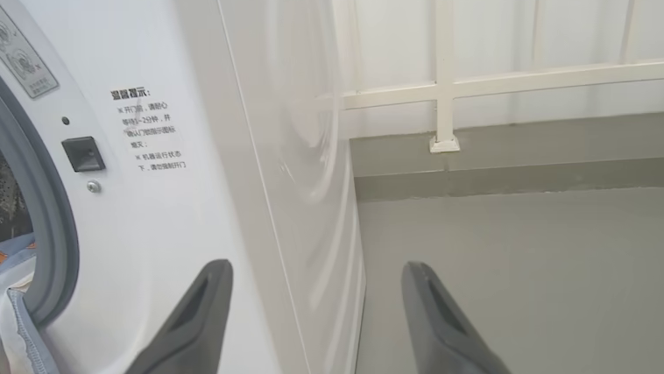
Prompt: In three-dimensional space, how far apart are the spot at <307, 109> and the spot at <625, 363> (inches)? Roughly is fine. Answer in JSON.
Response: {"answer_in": 21}

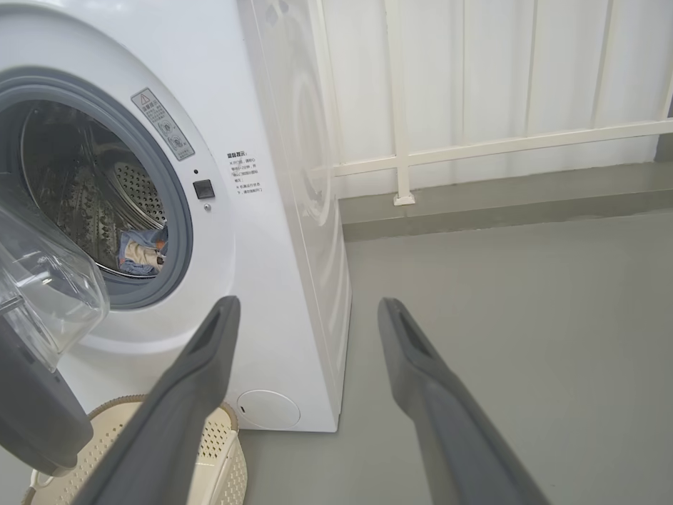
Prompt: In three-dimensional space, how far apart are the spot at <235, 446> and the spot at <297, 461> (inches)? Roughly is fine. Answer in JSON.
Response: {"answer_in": 5}

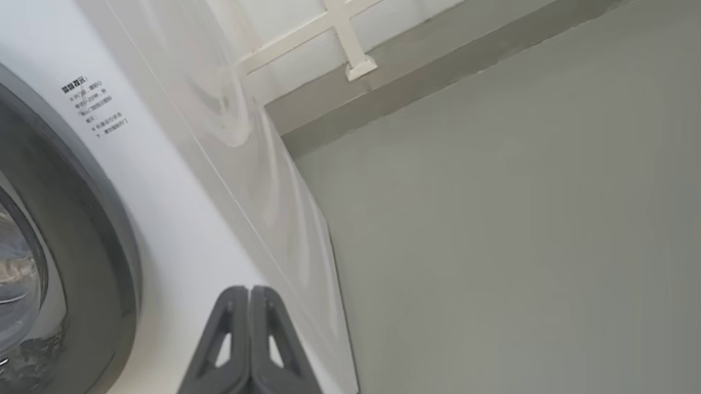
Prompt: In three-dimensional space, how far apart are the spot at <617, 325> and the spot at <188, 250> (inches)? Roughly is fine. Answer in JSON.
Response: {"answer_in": 17}

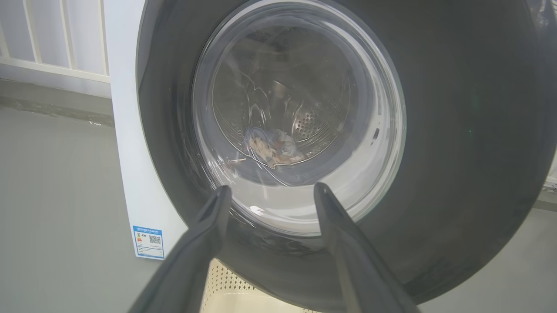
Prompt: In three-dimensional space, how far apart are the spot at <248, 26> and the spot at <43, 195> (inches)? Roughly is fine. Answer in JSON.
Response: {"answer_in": 33}

